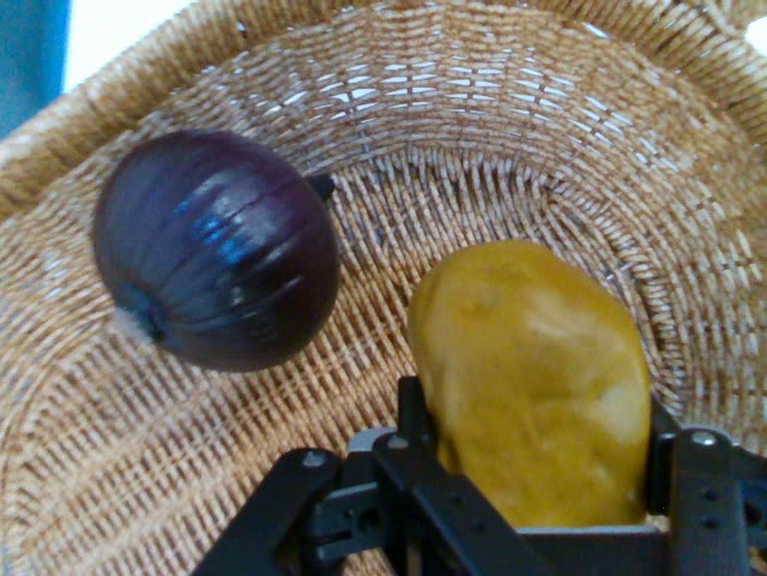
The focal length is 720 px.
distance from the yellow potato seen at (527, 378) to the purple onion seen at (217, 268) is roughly 0.089 metres
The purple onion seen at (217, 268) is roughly 0.074 metres across.
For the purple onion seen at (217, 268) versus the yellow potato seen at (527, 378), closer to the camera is the yellow potato.
